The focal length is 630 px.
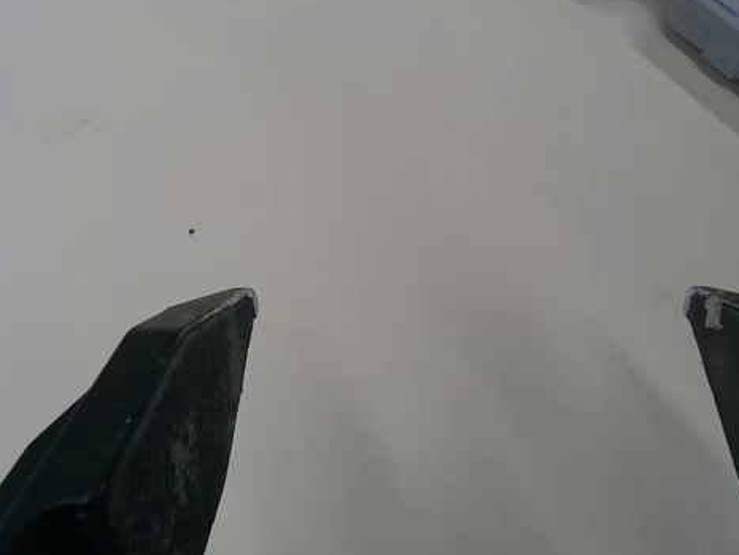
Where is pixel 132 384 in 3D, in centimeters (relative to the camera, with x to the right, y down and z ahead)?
(-2.4, 1.1, 6.8)

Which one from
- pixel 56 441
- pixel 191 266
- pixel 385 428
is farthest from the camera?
pixel 191 266

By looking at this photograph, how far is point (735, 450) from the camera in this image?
0.084 m

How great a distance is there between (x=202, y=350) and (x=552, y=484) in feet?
0.304

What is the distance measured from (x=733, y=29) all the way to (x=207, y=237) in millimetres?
174

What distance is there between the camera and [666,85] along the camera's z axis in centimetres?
20.1

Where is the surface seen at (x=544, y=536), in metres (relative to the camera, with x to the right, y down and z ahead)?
(0.037, 0.055, 0.133)

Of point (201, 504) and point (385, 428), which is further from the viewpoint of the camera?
point (385, 428)

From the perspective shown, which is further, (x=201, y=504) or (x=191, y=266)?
(x=191, y=266)

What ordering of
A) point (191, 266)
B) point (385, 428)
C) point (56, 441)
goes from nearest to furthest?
point (56, 441) → point (385, 428) → point (191, 266)

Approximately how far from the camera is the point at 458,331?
0.524 ft

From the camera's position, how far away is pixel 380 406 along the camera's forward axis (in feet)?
0.489

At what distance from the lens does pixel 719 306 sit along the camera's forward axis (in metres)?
0.087

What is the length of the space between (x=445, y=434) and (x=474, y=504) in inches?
0.65

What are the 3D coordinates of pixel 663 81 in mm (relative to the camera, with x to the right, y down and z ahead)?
(100, -66, 202)

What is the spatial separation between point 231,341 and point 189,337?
16mm

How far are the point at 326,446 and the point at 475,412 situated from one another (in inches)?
1.41

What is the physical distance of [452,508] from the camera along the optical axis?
13.9cm

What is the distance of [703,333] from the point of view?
9.2 cm

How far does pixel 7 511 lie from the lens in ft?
0.194

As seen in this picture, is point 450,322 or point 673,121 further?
point 673,121

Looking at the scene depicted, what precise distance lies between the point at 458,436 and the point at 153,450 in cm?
9.4

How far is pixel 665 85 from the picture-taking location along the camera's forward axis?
0.201 meters
